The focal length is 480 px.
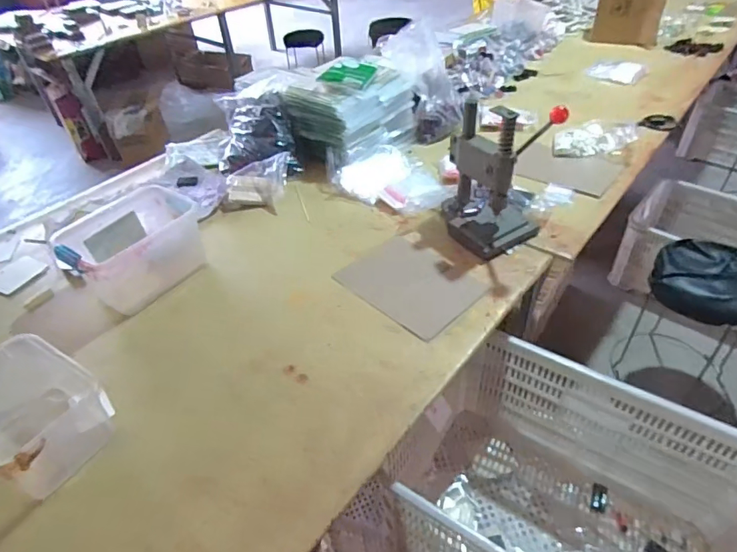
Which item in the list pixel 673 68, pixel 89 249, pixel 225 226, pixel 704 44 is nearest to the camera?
pixel 89 249

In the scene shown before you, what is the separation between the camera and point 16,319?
108.3 centimetres

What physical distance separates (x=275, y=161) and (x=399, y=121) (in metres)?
0.44

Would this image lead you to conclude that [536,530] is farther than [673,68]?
No

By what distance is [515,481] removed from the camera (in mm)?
1124

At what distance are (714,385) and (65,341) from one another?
199.6 centimetres

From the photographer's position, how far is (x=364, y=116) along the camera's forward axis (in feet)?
4.63

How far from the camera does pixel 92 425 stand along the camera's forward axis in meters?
0.81

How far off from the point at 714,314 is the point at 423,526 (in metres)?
1.04

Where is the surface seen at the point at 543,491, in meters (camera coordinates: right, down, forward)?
(0.403, 0.495, 1.112)

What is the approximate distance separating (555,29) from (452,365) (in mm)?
2188

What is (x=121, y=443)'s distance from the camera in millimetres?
815

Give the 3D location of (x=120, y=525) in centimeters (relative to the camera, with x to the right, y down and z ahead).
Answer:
(-38.3, 38.6, 74.7)

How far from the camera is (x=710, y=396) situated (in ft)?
5.28

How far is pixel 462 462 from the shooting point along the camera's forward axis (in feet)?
3.88

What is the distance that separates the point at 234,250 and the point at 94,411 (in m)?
0.50

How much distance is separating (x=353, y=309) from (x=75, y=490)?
57.4 cm

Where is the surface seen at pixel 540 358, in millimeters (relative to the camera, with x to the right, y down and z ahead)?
(375, 180, 1055)

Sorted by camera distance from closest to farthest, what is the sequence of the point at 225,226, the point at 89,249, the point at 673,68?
1. the point at 89,249
2. the point at 225,226
3. the point at 673,68

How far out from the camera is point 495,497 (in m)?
1.10

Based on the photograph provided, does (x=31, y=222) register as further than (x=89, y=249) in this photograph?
Yes

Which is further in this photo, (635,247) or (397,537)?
(635,247)

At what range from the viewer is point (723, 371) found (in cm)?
168.5
